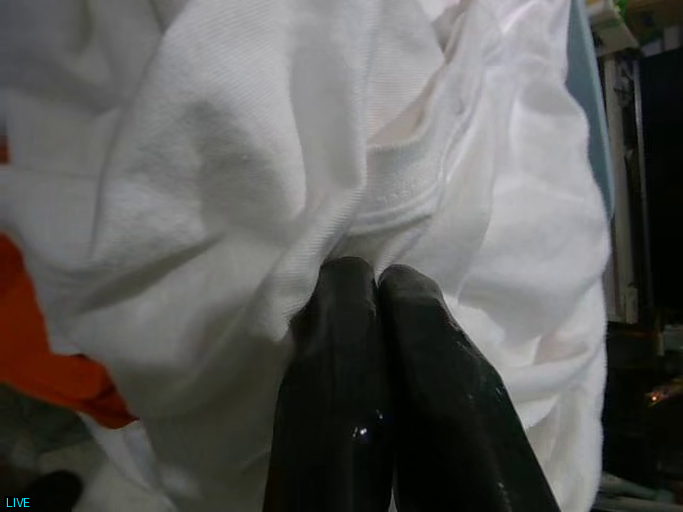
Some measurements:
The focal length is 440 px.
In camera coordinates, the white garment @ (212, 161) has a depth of 8.4 cm.
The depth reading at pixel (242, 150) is 8.2 cm.
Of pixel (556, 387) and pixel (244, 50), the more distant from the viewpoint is pixel (556, 387).
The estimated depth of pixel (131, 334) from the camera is 9.3 cm.
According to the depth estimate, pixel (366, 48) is 8.8 cm from the camera.
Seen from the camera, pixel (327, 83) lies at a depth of 8.7 cm.
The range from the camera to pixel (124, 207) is 8.0 cm.
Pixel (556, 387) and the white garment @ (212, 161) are 11.3 cm apart.
